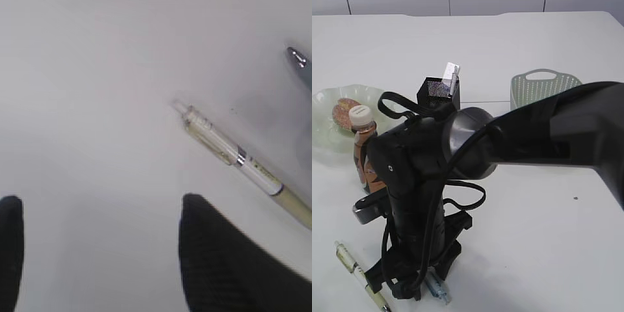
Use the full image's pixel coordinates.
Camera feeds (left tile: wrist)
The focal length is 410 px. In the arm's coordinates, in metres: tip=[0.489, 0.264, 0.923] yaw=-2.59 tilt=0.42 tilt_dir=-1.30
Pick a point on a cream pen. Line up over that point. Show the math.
Cream pen: pixel (254, 173)
Going straight down, the gripper lands at: (69, 172)
Offset right in the image ≈ 0.126 m
Offset up in the image ≈ 0.000 m
Image right, in the arm's axes = (cos(yaw), sin(yaw)) = (cos(-2.59), sin(-2.59)) = (-0.852, -0.524)
Image up, in the arm's axes = (-sin(yaw), cos(yaw)) = (0.524, -0.852)
Move = offset right * image right + offset up * image up = 0.126 * (-0.852, -0.524) + 0.000 * (0.524, -0.852) = (-0.107, -0.066) m
Goal = tip + move = (0.489, 0.264) + (-0.107, -0.066) = (0.382, 0.198) m
Distance to move = sqrt((-0.107)^2 + (-0.066)^2) = 0.126 m
Lined up before moving (within 0.02 m)? 0.126 >= 0.02, so no
